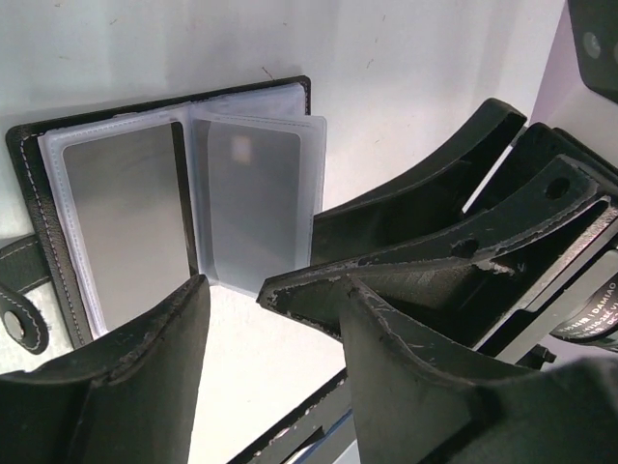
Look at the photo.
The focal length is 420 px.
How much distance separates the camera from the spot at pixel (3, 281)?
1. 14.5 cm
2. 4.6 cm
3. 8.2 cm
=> 1. 14.5 cm
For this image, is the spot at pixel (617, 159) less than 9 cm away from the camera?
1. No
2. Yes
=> 1. No
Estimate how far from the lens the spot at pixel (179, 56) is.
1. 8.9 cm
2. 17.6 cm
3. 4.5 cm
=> 2. 17.6 cm
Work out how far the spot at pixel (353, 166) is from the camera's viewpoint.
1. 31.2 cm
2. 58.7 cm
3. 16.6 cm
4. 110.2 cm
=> 1. 31.2 cm
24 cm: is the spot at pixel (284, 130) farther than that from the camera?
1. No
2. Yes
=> 1. No
